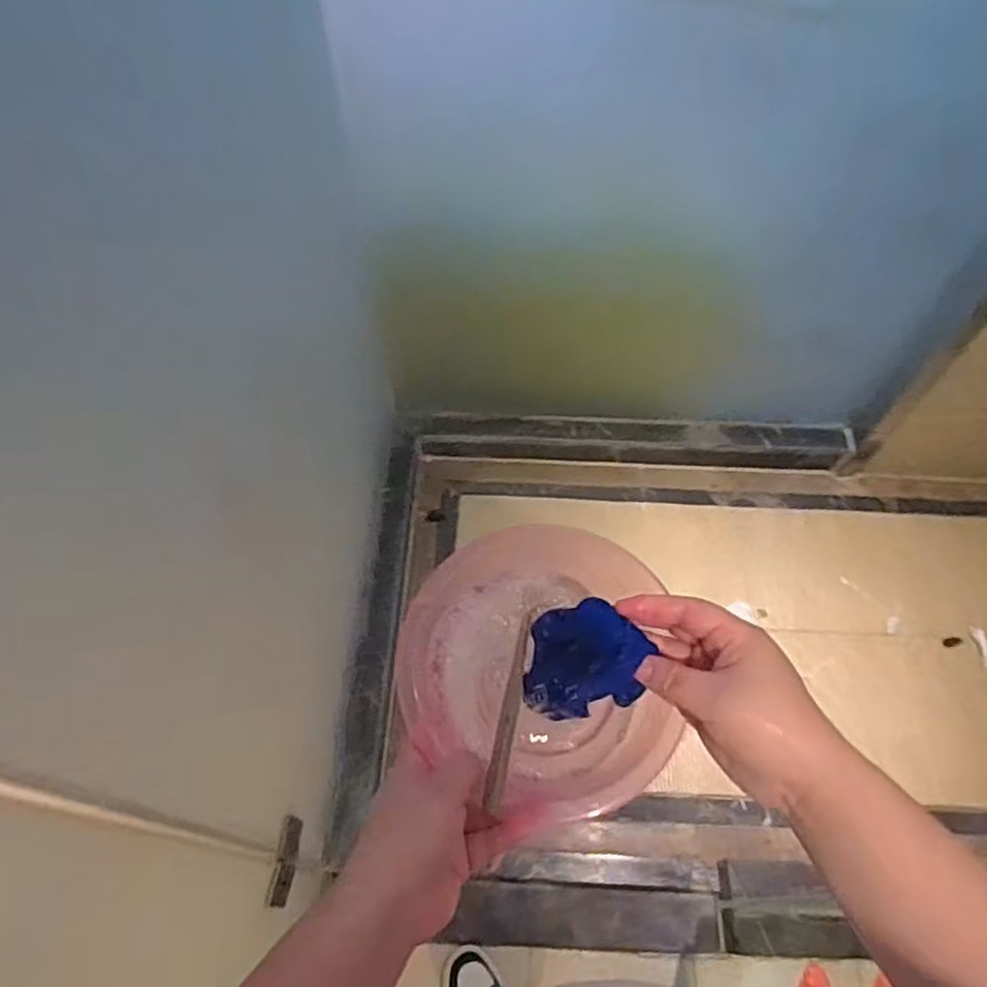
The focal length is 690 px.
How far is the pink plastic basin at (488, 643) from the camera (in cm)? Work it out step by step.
Endpoints: (543, 523), (543, 827)
Real span ≈ 22.9 cm
Span in pixels = 827 − 523 = 304 px
Depth = focal length × real span / span in pixels = 690 × 22.9 / 304 = 52.0 cm
